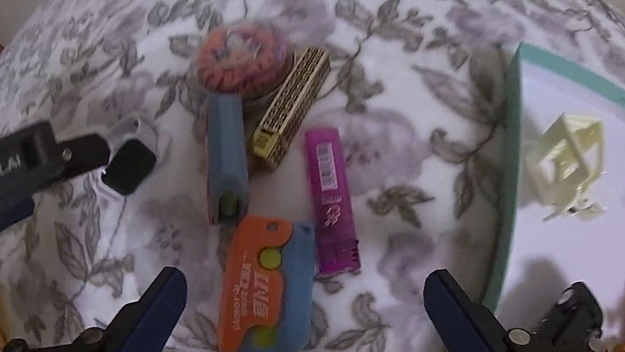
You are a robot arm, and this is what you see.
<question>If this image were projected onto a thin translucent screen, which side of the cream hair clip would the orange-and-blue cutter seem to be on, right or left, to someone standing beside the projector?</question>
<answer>left</answer>
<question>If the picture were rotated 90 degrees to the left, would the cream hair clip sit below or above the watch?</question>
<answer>above</answer>
